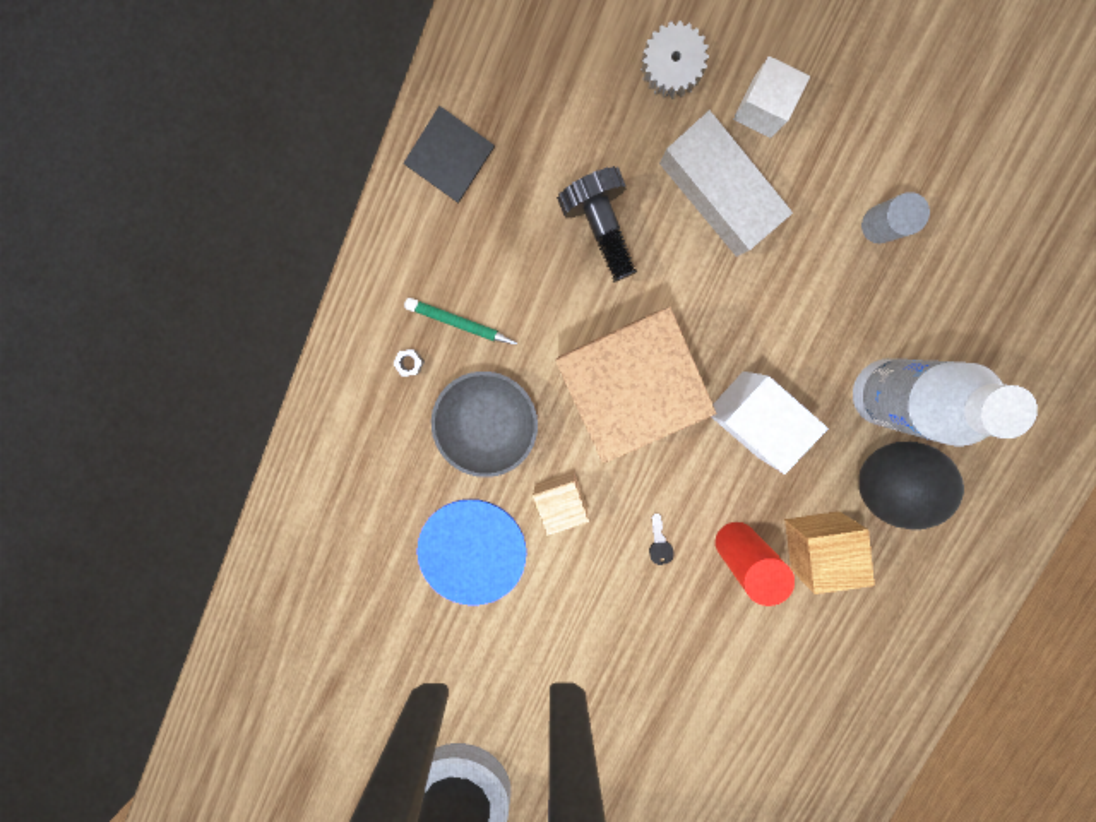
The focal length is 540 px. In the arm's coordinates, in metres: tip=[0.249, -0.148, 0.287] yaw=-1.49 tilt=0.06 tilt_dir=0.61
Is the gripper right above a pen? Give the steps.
Pen: pixel (456, 321)
Where the gripper would land: (554, 416)
Offset right in the picture ≈ -0.075 m
Offset up in the picture ≈ 0.076 m
Picture right, in the arm's axes = (cos(yaw), sin(yaw)) = (cos(-1.49), sin(-1.49)) = (0.081, -0.997)
Picture up, in the arm's axes = (-sin(yaw), cos(yaw)) = (0.997, 0.081)
Move = offset right × picture right + offset up × picture up = -0.075 × (0.081, -0.997) + 0.076 × (0.997, 0.081) = (0.070, 0.081) m
New position = tip + move = (0.249, -0.148) + (0.070, 0.081) = (0.319, -0.067) m
Distance to move = √(0.070² + 0.081²) = 0.107 m
Lined up (within 0.02 m)? 0.107 ≥ 0.02, so no
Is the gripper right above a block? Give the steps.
Block: pixel (768, 420)
Where the gripper would land: (554, 416)
Offset right in the picture ≈ 0.147 m
Offset up in the picture ≈ 0.006 m
Picture right, in the arm's axes = (cos(yaw), sin(yaw)) = (cos(-1.49), sin(-1.49)) = (0.081, -0.997)
Picture up, in the arm's axes = (-sin(yaw), cos(yaw)) = (0.997, 0.081)
Move = offset right × picture right + offset up × picture up = 0.147 × (0.081, -0.997) + 0.006 × (0.997, 0.081) = (0.018, -0.146) m
New position = tip + move = (0.249, -0.148) + (0.018, -0.146) = (0.267, -0.294) m
Distance to move = √(0.018² + (-0.146)²) = 0.147 m
Lined up (within 0.02 m)? 0.147 ≥ 0.02, so no
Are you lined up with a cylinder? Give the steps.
Cylinder: pixel (754, 564)
Where the gripper would land: (554, 416)
Offset right in the picture ≈ 0.136 m
Offset up in the picture ≈ -0.089 m
Picture right, in the arm's axes = (cos(yaw), sin(yaw)) = (cos(-1.49), sin(-1.49)) = (0.081, -0.997)
Picture up, in the arm's axes = (-sin(yaw), cos(yaw)) = (0.997, 0.081)
Move = offset right × picture right + offset up × picture up = 0.136 × (0.081, -0.997) + (-0.089) × (0.997, 0.081) = (-0.078, -0.143) m
New position = tip + move = (0.249, -0.148) + (-0.078, -0.143) = (0.171, -0.291) m
Distance to move = √((-0.078)² + (-0.143)²) = 0.163 m
Lined up (within 0.02 m)? 0.163 ≥ 0.02, so no
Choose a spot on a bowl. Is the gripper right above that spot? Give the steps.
Bowl: pixel (483, 423)
Where the gripper would land: (554, 416)
Offset right in the picture ≈ -0.057 m
Offset up in the picture ≈ -0.004 m
Picture right, in the arm's axes = (cos(yaw), sin(yaw)) = (cos(-1.49), sin(-1.49)) = (0.081, -0.997)
Picture up, in the arm's axes = (-sin(yaw), cos(yaw)) = (0.997, 0.081)
Move = offset right × picture right + offset up × picture up = -0.057 × (0.081, -0.997) + (-0.004) × (0.997, 0.081) = (-0.009, 0.057) m
New position = tip + move = (0.249, -0.148) + (-0.009, 0.057) = (0.240, -0.091) m
Distance to move = √((-0.009)² + 0.057²) = 0.058 m
Lined up (within 0.02 m)? 0.058 ≥ 0.02, so no
